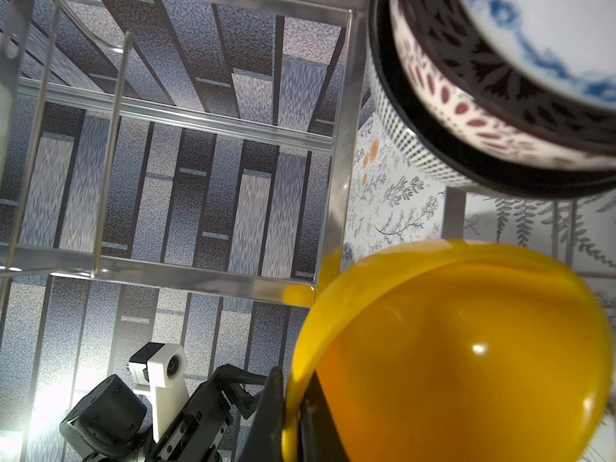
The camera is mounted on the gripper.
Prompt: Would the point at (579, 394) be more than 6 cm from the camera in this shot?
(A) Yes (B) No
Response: (A) Yes

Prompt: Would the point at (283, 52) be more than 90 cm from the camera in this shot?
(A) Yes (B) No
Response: (B) No

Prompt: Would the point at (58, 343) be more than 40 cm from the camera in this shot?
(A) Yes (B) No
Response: (A) Yes

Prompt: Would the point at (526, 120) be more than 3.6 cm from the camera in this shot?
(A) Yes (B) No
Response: (A) Yes

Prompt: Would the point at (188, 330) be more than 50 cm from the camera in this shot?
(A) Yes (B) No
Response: (A) Yes

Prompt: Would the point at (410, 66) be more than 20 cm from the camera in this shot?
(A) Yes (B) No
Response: (B) No

